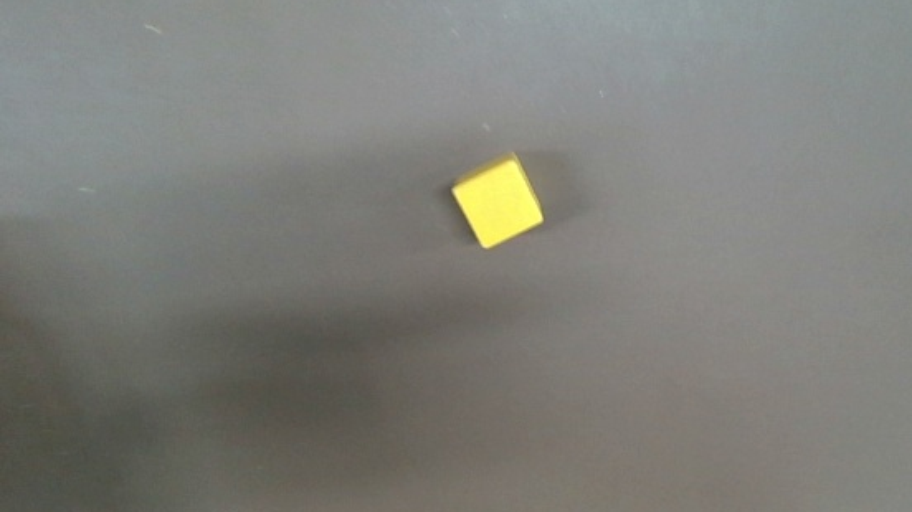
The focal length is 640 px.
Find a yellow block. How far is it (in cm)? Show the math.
Location: (498, 200)
Edge pixels: (480, 167), (514, 235)
Size in pixels = sqrt((514 - 480)^2 + (235 - 167)^2) = 76 px
True size ≈ 5.5 cm
Depth = focal length * true size / size in pixels = 640 * 5.5 / 76 = 46.3 cm
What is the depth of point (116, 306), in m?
0.538
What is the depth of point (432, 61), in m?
0.466
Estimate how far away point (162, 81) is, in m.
0.468
